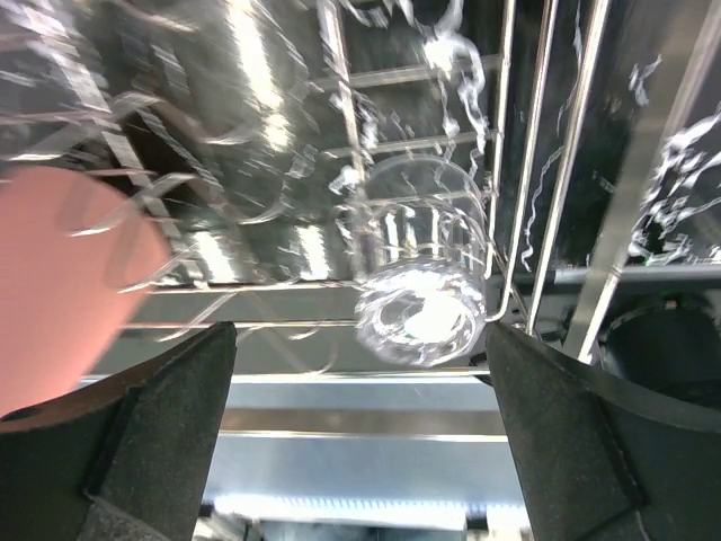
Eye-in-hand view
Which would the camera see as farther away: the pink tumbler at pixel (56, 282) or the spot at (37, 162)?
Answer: the spot at (37, 162)
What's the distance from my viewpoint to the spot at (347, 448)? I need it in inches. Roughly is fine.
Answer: approximately 20 inches
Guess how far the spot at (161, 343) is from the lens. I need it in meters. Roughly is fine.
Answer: approximately 0.37 meters
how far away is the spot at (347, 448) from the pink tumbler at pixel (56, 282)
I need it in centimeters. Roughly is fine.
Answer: approximately 38 centimeters
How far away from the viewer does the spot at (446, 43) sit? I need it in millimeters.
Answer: approximately 186 millimeters
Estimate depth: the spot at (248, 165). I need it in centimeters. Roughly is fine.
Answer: approximately 24 centimeters
